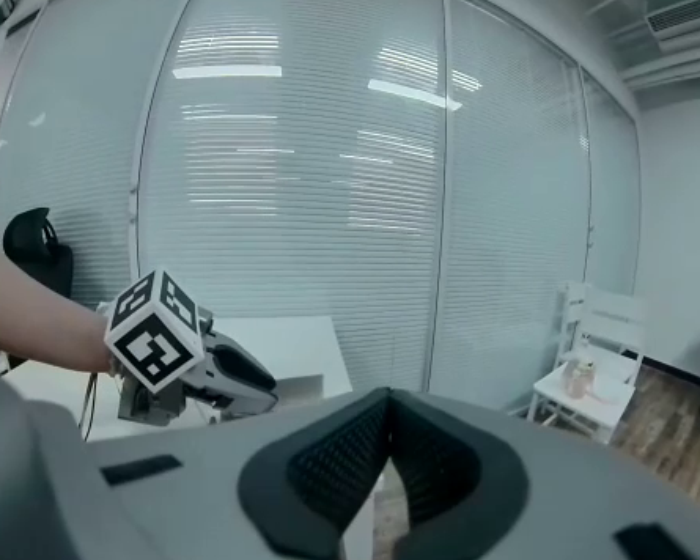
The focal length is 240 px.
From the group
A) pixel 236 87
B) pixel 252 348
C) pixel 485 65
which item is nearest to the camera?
pixel 252 348

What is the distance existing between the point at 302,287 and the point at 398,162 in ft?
1.760

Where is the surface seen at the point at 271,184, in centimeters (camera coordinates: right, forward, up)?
(-25.4, 72.4, 29.5)

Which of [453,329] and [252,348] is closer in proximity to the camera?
[252,348]

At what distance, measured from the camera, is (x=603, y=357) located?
800mm

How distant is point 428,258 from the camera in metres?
0.844

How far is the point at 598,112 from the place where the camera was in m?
0.820

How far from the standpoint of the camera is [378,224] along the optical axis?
0.793 m

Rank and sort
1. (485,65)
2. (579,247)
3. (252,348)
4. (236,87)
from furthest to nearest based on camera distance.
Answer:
(579,247)
(485,65)
(236,87)
(252,348)

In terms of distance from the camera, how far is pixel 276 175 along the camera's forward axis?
72.0 centimetres

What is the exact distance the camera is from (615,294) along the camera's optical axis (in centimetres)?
68.2

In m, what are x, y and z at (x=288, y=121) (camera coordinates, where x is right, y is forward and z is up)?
(-0.216, 0.692, 0.504)

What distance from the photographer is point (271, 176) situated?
0.719 m

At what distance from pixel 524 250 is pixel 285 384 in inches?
42.93

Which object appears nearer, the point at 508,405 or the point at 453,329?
the point at 453,329

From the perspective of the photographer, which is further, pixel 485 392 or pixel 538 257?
pixel 485 392

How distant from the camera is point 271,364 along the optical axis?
19.59 inches

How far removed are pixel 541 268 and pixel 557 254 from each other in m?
0.147

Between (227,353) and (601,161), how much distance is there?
200.2cm

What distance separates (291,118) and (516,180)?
3.074 ft

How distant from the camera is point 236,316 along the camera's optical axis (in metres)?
0.778

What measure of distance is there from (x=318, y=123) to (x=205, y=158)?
1.240 ft

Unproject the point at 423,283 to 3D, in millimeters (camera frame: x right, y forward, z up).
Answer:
(276, 861, -16)
